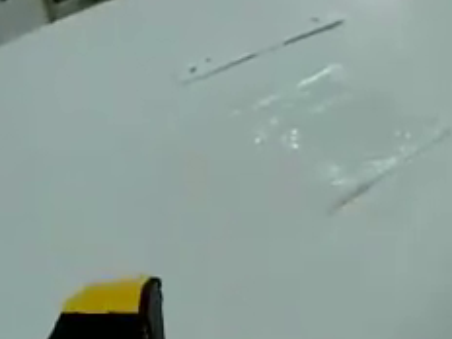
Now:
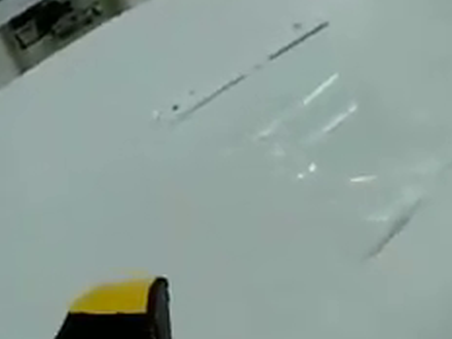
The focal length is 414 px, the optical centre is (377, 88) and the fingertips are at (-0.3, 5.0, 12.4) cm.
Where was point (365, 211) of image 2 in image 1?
[332, 178]
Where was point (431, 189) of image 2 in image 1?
[398, 168]
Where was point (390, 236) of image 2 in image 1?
[349, 199]
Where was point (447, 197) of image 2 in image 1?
[408, 178]
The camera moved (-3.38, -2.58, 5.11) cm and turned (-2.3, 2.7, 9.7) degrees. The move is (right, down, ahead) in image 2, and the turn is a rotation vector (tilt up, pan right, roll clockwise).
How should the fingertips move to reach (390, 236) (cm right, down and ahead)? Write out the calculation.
Same point in image 1: (349, 199)
Lens distortion: too large to triangulate
Estimated depth ≈ 31.1 cm
Right of the camera ≈ 1.0 cm
Down from the camera ≈ 11.7 cm
From the fingertips = (right, down, depth) - fingertips = (1.0, 11.7, 31.1) - (-0.3, 5.0, 12.4) = (1.3, 6.7, 18.7) cm
Would closing now pinch that exact spot? no
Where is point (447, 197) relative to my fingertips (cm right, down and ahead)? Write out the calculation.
Same point in image 1: (408, 178)
Lens distortion: small
Corrected for the turn = (408, 178) rotated by (2.3, -2.7, -9.7) degrees = (402, 156)
Shift in x = 402 - 447 = -45 px
Pixels from centre = 402 - 377 = 25 px
Depth = (focal length * move right - pixels from centre * move ahead) / shift = (414 * (-3.38) - 25 * 5.11) / (-45) = (-1399.32 - 127.75) / (-45) = -1527.07 / (-45) = 33.9 cm
Right of the camera ≈ 5.9 cm
Down from the camera ≈ 9.3 cm
From the fingertips = (right, down, depth) - fingertips = (5.9, 9.3, 33.9) - (-0.3, 5.0, 12.4) = (6.2, 4.3, 21.5) cm
Would closing now pinch that exact spot? no
